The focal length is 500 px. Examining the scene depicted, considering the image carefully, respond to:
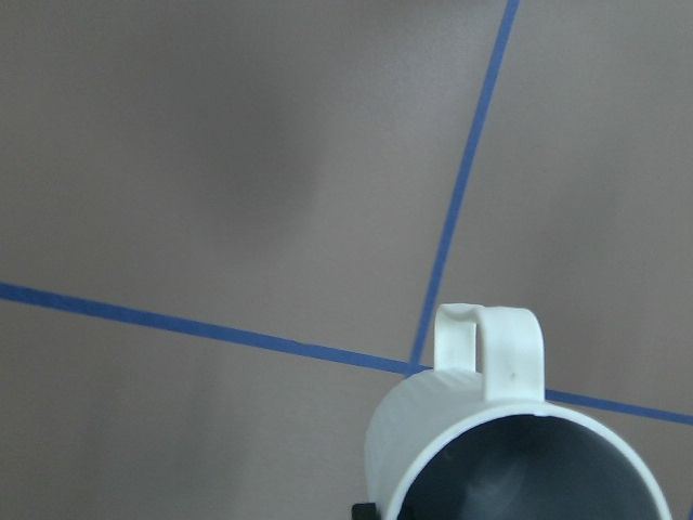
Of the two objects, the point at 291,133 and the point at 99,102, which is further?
the point at 291,133

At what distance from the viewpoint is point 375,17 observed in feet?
1.16

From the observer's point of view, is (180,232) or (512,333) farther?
(180,232)

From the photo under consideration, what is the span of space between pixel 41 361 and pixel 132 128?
6.17 inches

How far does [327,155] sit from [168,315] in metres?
0.15

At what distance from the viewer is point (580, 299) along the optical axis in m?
0.45

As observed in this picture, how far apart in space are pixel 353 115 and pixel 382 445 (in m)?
0.24

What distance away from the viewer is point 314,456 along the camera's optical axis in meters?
0.39

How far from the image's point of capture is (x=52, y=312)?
0.31 meters

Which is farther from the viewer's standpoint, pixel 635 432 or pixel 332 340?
pixel 635 432

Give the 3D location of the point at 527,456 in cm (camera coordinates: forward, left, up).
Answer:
(21.1, -7.6, -8.1)

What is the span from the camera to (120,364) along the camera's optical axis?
0.33m

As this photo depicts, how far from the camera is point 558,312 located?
447 millimetres

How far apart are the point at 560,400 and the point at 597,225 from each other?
0.532 ft

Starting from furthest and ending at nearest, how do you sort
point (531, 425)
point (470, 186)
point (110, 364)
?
point (470, 186), point (110, 364), point (531, 425)

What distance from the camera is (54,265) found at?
0.31 metres

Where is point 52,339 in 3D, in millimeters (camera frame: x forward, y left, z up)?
(315, 185, -48)

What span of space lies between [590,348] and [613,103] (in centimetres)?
21.9

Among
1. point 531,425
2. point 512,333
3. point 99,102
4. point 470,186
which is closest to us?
point 512,333

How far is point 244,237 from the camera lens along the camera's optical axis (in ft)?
1.13

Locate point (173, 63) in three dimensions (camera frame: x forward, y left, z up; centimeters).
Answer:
(31.5, 10.8, 12.5)

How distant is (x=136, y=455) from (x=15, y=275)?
14.2 centimetres

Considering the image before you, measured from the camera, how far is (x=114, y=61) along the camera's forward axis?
0.30 metres
